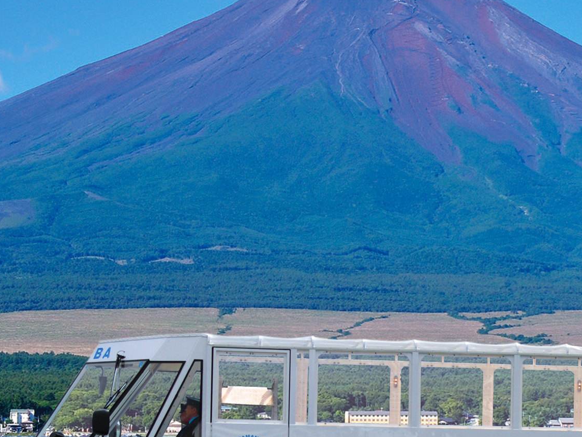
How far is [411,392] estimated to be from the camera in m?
25.3

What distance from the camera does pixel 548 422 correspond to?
2599cm

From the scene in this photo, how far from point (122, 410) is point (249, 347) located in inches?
80.6

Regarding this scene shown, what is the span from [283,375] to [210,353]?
4.15ft

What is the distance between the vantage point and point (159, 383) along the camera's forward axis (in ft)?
80.4

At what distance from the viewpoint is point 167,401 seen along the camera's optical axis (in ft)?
79.9

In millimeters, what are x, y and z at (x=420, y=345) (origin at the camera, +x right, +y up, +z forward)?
(1951, -1904, 25077)

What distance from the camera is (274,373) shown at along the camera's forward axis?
980 inches

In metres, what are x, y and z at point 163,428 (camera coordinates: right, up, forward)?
(-1.85, -3.04, 24.28)

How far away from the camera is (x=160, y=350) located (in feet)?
80.5

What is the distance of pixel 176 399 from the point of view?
24336 millimetres

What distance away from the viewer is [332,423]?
82.0 ft

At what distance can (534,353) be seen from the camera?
84.9 feet

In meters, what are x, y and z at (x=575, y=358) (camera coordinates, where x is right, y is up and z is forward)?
(4.49, -2.21, 26.23)
